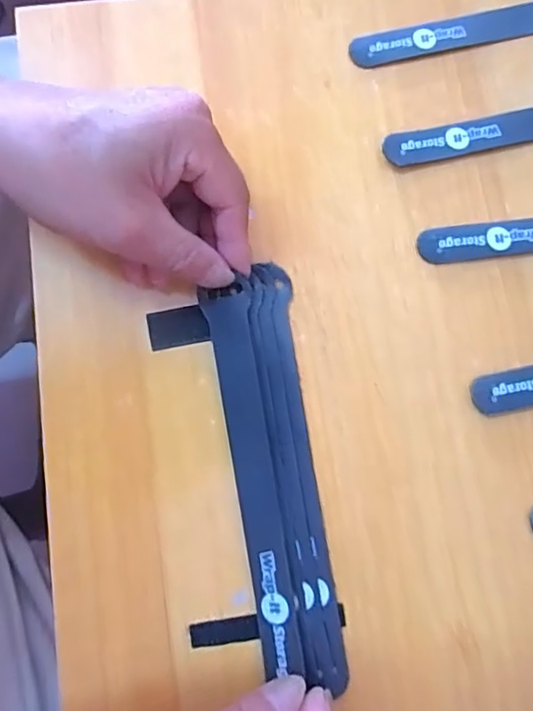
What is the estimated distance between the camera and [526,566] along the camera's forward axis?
28.8 cm

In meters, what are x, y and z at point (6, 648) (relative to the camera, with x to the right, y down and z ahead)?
(-0.159, 0.174, 0.379)

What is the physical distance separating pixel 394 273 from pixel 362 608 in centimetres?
16.1

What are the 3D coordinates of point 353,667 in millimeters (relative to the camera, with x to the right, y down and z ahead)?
(41, 140, 284)

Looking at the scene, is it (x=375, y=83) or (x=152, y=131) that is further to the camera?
(x=375, y=83)

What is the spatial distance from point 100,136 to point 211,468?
0.539 feet

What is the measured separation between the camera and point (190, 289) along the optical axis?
27.9 cm

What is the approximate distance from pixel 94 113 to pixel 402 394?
19.4 centimetres

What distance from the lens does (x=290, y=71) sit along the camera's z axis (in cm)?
29.0

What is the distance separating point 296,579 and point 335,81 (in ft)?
0.841

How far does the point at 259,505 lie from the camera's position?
0.280 m

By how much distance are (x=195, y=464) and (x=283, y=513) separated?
0.048 m

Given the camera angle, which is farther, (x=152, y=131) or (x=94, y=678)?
(x=94, y=678)

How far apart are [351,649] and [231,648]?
0.182 feet

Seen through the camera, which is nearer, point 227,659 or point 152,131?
point 152,131

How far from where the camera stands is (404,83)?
11.65 inches

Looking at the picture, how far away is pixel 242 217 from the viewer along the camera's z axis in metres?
0.251

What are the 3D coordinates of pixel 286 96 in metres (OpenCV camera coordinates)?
(0.011, -0.144, 0.291)

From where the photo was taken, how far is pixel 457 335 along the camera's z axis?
29.1cm

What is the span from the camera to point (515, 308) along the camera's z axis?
0.961 ft

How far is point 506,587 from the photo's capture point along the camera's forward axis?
287 millimetres
